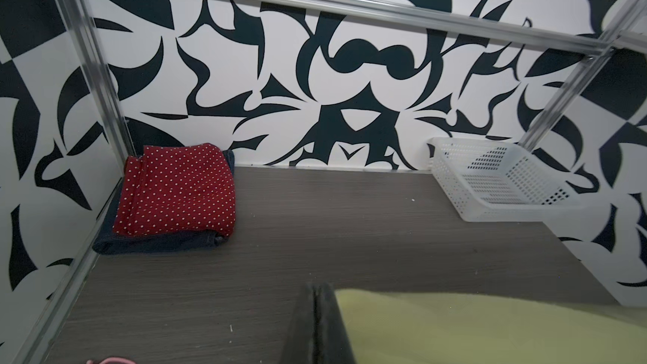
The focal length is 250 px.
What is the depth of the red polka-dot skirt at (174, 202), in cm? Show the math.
Physical span ~ 17.9 cm
Edges: (174, 148), (174, 232)
Apparent span = 232 - 148 = 84 px
Depth = focal length * physical span / apparent span = 250 * 17.9 / 84 = 53.3 cm
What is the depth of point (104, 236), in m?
0.45
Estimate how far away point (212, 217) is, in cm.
48.9
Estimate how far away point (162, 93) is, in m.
0.59
